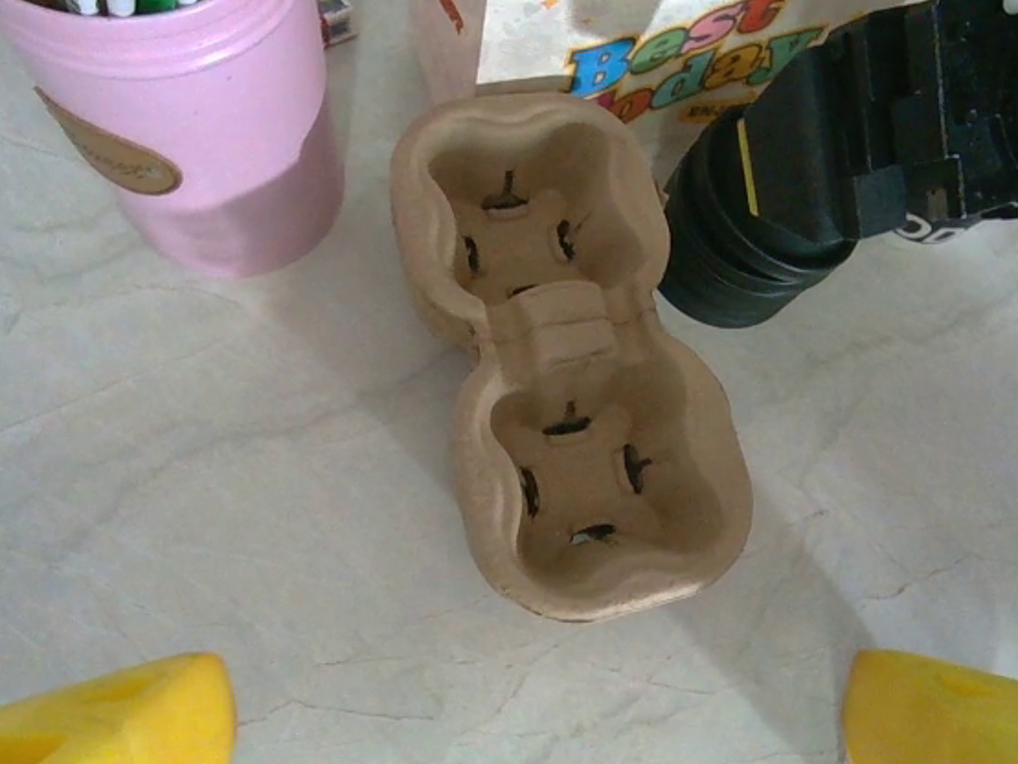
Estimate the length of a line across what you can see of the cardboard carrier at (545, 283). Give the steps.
Real span ≈ 21.6 cm
Endpoints: (494, 96), (637, 611)
Apparent span = √((637 - 494)² + (611 - 96)²) = 534 px
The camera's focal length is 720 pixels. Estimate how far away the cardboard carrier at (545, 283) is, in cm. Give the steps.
Depth = focal length × real span / apparent span = 720 × 21.6 / 534 = 29.1 cm
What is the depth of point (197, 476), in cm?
32.0
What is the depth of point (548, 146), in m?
0.318
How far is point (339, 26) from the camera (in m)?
0.386
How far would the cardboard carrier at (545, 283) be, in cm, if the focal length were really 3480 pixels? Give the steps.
Depth = focal length × real span / apparent span = 3480 × 21.6 / 534 = 140.8 cm
